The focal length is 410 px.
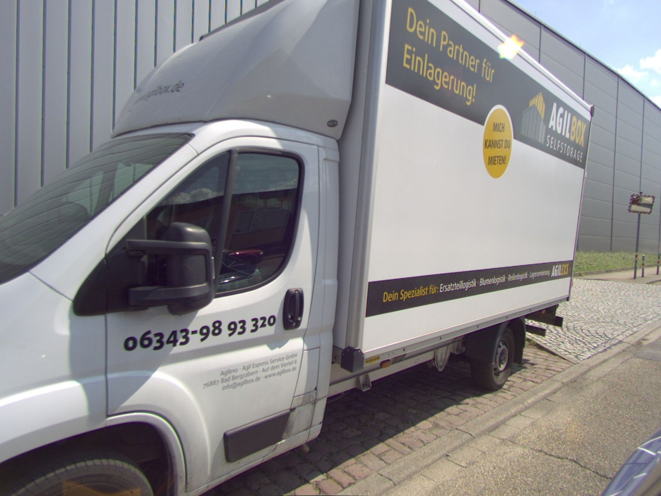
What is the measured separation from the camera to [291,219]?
219 cm

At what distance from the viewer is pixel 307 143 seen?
2280 mm

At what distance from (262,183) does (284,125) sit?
0.34 m

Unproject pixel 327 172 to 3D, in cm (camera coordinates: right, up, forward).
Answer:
(-2, 42, 240)

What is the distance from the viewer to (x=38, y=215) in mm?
2851

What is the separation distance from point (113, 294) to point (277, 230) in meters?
2.00

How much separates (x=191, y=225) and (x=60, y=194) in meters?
1.85

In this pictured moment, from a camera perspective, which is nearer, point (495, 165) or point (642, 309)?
point (495, 165)

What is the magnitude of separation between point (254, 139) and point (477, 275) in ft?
7.50

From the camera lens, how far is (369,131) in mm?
2402

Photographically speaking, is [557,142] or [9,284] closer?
[9,284]

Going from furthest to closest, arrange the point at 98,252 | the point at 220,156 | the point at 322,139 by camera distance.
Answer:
the point at 322,139
the point at 220,156
the point at 98,252

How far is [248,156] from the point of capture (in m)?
2.02

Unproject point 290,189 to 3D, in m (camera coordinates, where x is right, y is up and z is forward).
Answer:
(-0.20, 0.28, 2.05)

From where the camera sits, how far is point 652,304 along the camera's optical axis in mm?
10172

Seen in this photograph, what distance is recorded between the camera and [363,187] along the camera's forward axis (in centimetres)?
247

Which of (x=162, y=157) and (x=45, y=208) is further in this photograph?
(x=45, y=208)

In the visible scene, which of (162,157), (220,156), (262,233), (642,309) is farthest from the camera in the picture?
(642,309)

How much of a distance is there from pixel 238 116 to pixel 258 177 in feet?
0.99

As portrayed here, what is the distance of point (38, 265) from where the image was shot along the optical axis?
58.4 inches

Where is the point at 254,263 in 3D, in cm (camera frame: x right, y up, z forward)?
(-39, -8, 210)

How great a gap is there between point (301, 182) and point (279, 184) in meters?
0.15

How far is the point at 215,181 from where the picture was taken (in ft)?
6.26
